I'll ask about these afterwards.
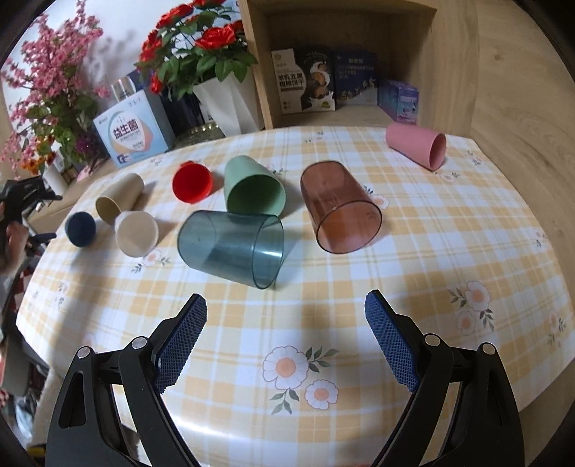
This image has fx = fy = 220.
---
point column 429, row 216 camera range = 25 cm
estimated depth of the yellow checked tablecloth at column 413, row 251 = 22 cm
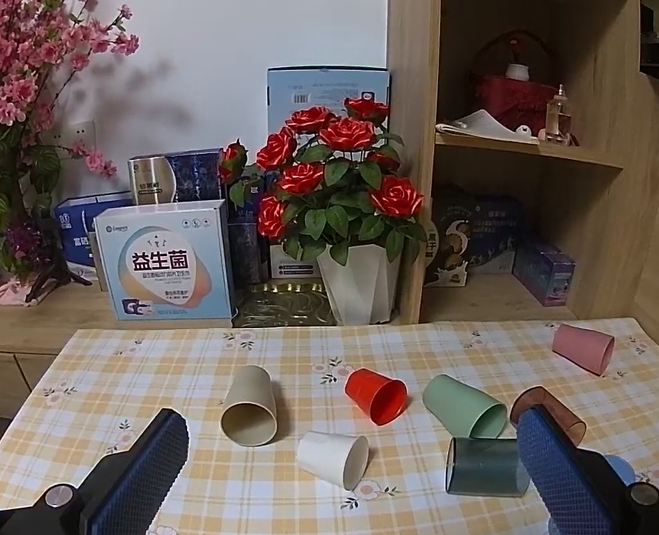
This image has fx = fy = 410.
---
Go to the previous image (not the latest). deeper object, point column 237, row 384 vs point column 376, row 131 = Point column 376, row 131
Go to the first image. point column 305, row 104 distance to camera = 61 cm
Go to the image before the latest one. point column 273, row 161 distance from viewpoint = 39 cm
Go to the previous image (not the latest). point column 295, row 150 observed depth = 41 cm
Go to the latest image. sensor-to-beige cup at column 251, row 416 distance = 51 cm
